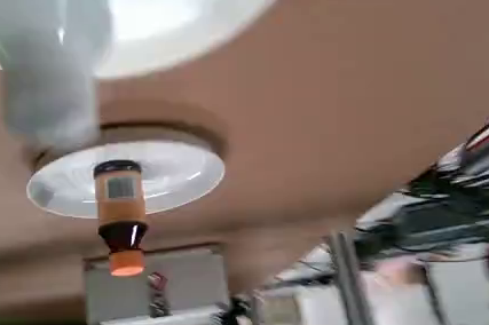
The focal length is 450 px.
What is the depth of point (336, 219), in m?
0.793
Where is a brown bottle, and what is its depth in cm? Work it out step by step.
Location: (118, 180)
Endpoints: (117, 160), (127, 275)
Size in the image = sqrt((127 - 117)**2 + (275 - 160)**2) = 115 px
Real size ~ 10.3 cm
Depth = focal length * real size / size in the image = 450 * 10.3 / 115 = 40.3 cm
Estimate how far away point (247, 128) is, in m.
0.393
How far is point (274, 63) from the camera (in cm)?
30.5
